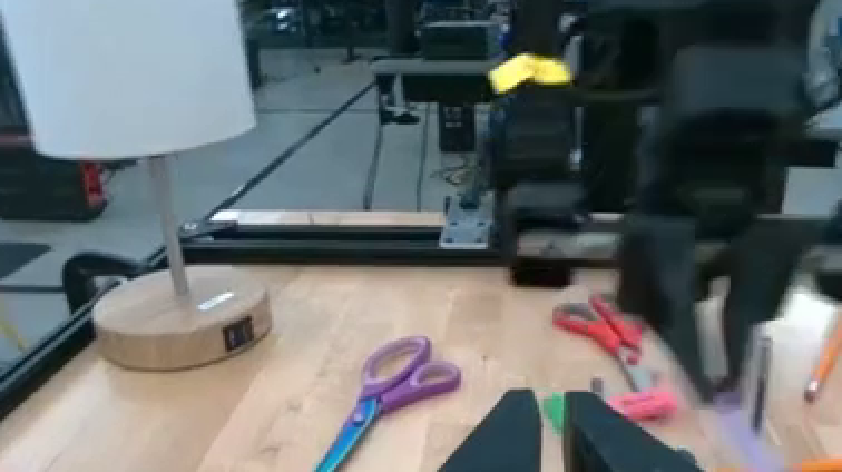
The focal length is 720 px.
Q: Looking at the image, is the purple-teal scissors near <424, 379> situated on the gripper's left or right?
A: left
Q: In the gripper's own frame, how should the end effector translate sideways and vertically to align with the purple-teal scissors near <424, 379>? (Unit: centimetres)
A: 5.8 to the left, then 18.5 down
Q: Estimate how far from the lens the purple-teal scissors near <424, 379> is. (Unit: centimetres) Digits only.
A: 54.3
